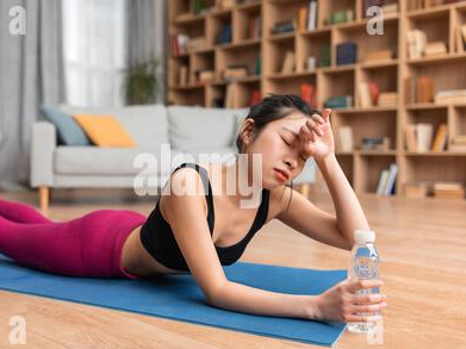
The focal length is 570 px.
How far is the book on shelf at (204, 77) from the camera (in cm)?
631.6
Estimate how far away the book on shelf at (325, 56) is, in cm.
540.4
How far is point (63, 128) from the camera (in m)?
3.975
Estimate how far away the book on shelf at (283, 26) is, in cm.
565.2
